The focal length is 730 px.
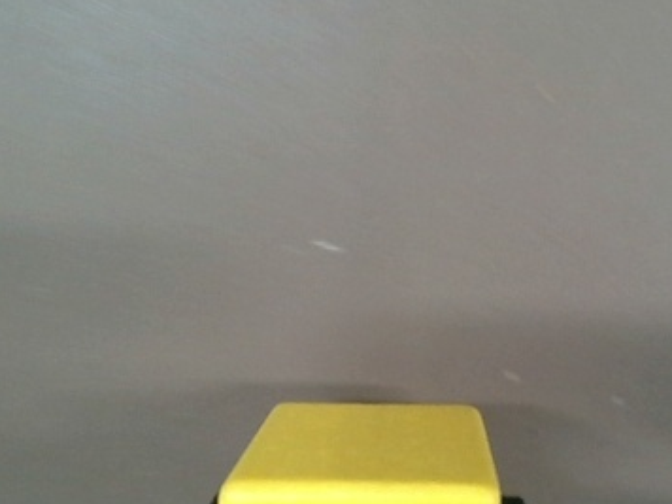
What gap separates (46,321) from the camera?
0.714 ft

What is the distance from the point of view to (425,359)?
0.203 meters

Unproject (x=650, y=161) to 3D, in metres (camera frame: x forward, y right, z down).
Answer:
(0.188, 0.084, -0.024)

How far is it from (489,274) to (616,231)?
0.119 ft

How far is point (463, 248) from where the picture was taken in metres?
0.198

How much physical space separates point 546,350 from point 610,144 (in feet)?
0.193

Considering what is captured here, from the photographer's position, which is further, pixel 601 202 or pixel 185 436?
pixel 185 436

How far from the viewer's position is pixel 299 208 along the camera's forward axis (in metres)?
0.203

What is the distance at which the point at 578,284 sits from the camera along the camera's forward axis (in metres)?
0.194

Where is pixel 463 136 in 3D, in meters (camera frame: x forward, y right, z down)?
(0.195, 0.034, -0.031)

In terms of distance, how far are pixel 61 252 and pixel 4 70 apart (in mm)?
51

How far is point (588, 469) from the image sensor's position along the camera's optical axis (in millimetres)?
199

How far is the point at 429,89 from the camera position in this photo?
19.5 cm

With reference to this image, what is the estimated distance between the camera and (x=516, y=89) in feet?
0.628

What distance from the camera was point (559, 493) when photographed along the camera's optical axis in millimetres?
201

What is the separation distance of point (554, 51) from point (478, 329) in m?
0.077

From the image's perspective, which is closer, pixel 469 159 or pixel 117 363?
pixel 469 159

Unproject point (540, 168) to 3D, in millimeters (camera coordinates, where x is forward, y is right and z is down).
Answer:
(193, 55, -22)

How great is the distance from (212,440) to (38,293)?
6.4 centimetres
